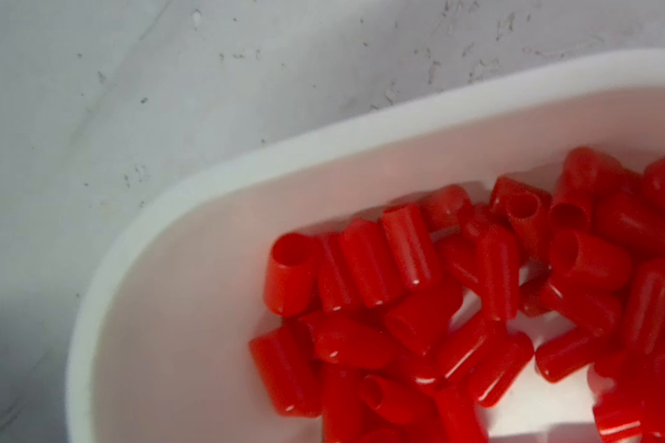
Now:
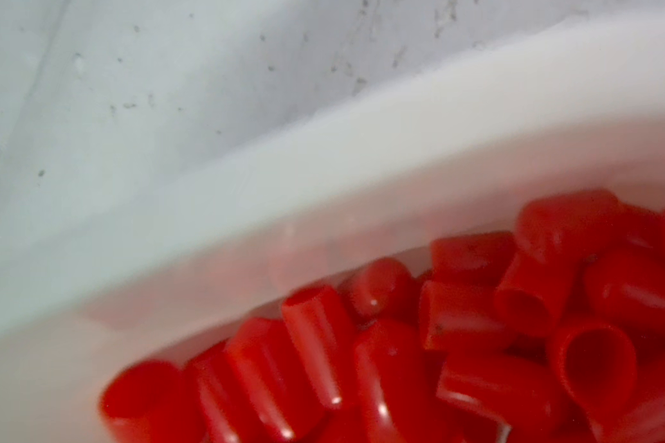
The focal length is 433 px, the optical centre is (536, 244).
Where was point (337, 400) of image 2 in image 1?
[415, 281]
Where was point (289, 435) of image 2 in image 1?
[377, 302]
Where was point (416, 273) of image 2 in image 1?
[474, 200]
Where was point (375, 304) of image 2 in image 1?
[449, 214]
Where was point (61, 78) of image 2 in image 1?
[178, 27]
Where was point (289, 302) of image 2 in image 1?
[386, 210]
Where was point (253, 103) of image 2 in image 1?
[347, 68]
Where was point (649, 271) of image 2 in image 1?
[635, 203]
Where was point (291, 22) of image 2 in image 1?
[386, 13]
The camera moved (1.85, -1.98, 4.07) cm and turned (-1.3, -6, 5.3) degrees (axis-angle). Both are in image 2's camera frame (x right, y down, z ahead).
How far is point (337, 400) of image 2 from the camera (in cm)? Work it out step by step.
Match in image 1: (415, 281)
Lens distortion: small, but non-square pixels can throw off triangulation
Estimated depth ≈ 8.5 cm
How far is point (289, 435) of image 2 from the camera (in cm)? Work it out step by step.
Match in image 1: (377, 302)
Lens distortion: small, but non-square pixels can throw off triangulation
Estimated depth ≈ 8.7 cm
